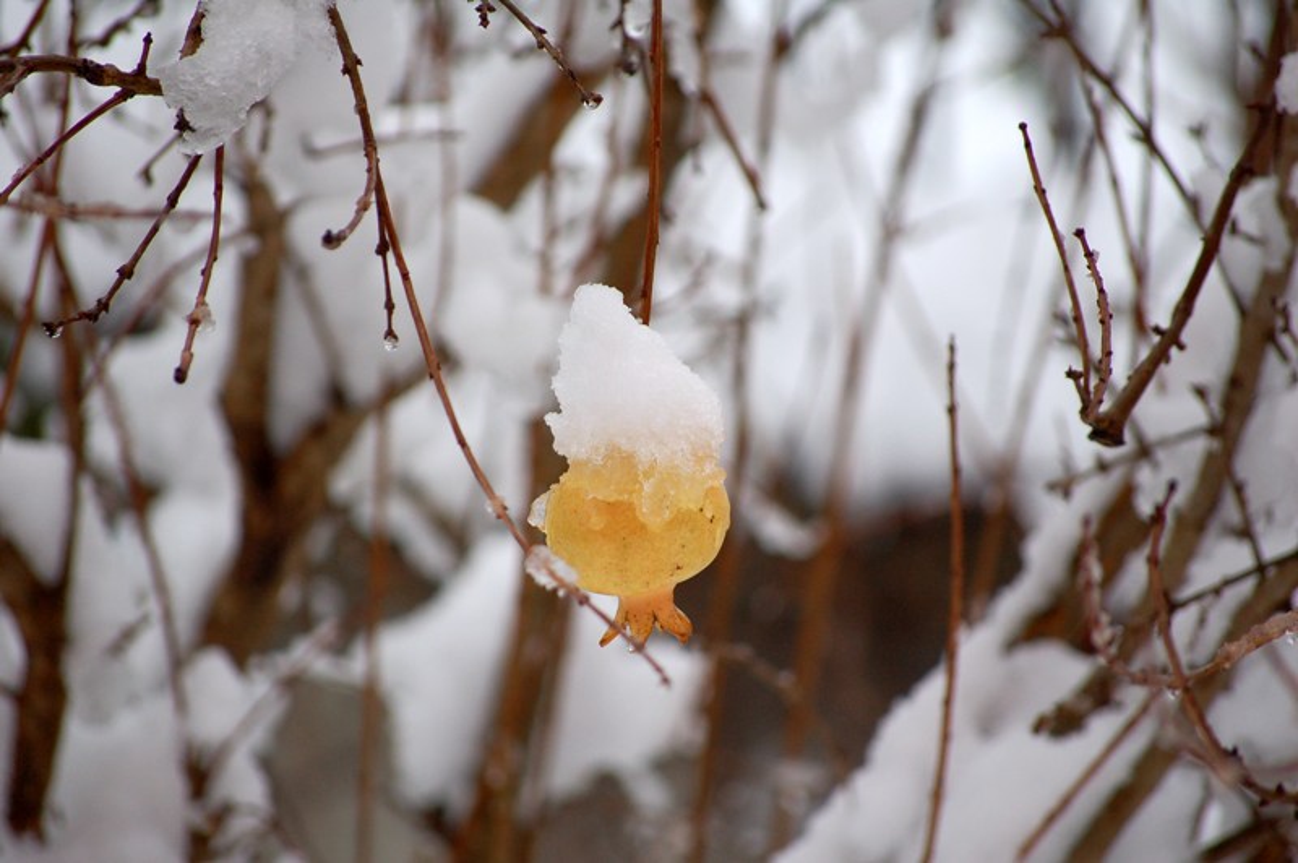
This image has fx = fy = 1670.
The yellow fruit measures 6.2 centimeters across.
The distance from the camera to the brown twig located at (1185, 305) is 65.4 centimeters.
